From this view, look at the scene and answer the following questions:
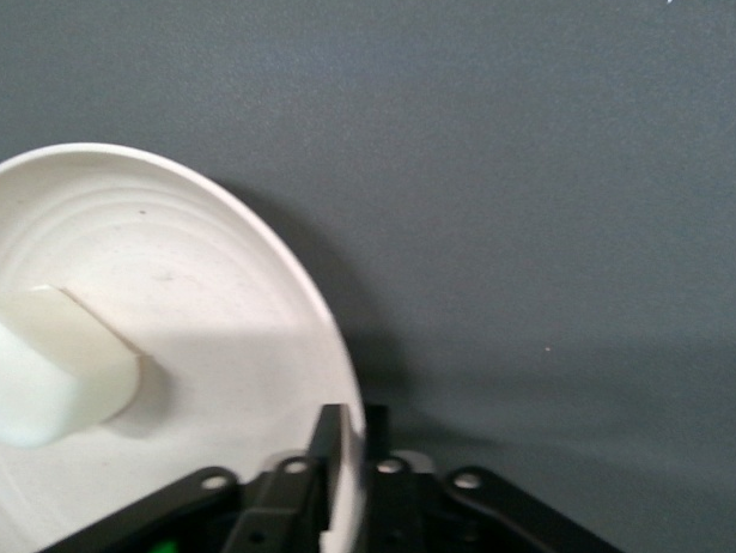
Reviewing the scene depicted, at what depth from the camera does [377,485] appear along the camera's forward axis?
111mm

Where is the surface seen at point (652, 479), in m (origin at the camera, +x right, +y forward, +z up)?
(0.093, 0.149, -0.066)

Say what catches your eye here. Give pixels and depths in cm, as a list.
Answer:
- bun [54, 364]: 15.2 cm
- plate [214, 285]: 16.8 cm

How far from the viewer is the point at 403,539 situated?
0.087 metres

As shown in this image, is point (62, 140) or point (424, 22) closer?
point (424, 22)

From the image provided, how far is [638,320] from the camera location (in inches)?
5.67

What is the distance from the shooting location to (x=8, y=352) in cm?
15.3

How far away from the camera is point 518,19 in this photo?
14.1cm

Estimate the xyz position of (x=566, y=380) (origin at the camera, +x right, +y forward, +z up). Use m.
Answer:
(0.066, 0.151, -0.034)

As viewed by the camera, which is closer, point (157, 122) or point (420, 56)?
point (420, 56)

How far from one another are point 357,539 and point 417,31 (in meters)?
0.166

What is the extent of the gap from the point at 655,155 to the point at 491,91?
0.053 meters

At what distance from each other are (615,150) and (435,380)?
94 millimetres

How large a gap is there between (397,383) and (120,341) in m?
0.108

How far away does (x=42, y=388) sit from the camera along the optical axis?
151 millimetres

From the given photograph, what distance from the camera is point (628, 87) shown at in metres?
0.137

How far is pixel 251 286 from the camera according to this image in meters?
0.164
